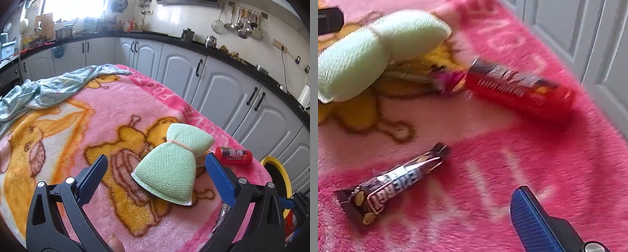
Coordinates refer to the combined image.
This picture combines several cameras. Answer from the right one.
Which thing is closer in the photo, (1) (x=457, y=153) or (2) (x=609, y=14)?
(1) (x=457, y=153)

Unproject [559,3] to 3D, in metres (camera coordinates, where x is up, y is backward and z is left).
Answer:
(0.418, -0.920, -0.320)

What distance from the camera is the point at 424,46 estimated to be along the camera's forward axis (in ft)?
0.781

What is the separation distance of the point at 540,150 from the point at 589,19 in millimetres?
766

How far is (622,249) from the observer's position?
0.159 m

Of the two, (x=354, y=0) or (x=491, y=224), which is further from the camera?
(x=354, y=0)

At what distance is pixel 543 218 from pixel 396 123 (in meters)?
0.157

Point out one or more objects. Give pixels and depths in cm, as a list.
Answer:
- green scrub sponge (374, 54): 22.1 cm
- red snack tube (522, 89): 22.2 cm
- brown candy-bar wrapper (397, 183): 17.7 cm
- small pink wrapper (442, 78): 23.9 cm

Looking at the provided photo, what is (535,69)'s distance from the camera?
0.902ft

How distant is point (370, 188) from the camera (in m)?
0.173

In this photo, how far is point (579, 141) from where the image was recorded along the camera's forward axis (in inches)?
8.31

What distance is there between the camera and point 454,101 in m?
0.244

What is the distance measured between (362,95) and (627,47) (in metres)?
0.740

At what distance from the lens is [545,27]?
41.52 inches

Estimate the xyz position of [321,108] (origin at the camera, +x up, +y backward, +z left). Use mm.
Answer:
(15, -232, 134)

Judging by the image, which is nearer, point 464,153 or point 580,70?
point 464,153

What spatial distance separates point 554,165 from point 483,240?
74 millimetres

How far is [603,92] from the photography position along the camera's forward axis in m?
0.868
